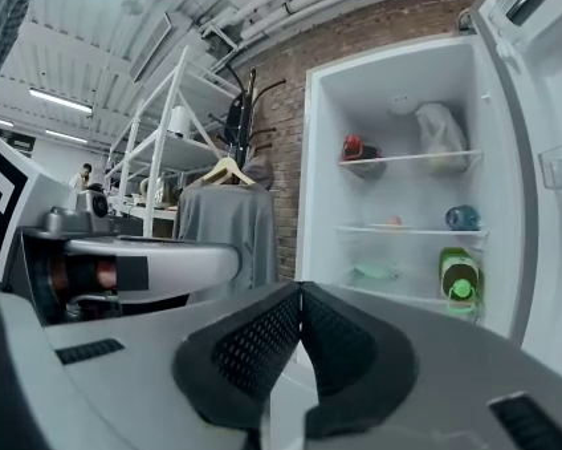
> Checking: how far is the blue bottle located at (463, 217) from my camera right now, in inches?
16.9
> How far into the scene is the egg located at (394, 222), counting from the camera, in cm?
51.2
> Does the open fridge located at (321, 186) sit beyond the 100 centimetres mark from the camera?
no
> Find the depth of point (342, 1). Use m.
0.815
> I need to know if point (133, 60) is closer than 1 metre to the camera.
no
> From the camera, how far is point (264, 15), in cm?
102.7
